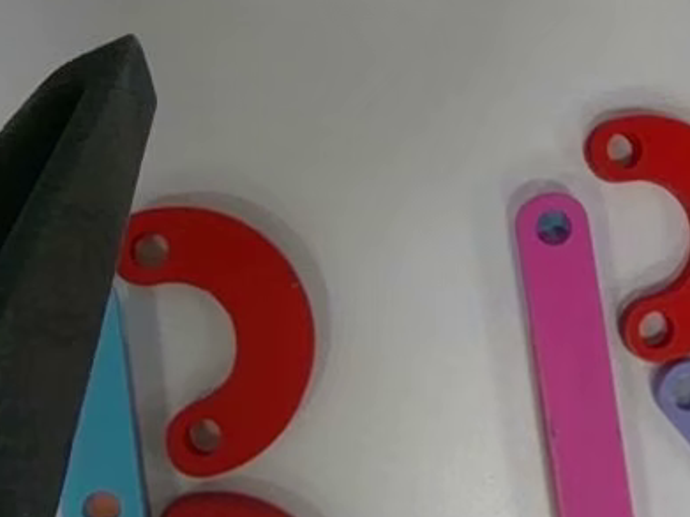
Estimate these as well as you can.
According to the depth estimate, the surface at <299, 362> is 0.309 m from the camera.
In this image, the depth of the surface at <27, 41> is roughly 0.313 m.
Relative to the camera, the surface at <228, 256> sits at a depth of 0.308 m.
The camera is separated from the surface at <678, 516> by 0.319 m.
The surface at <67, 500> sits 0.307 m from the camera.
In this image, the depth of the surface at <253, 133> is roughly 0.312 m.
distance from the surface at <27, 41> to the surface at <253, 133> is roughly 0.064 m
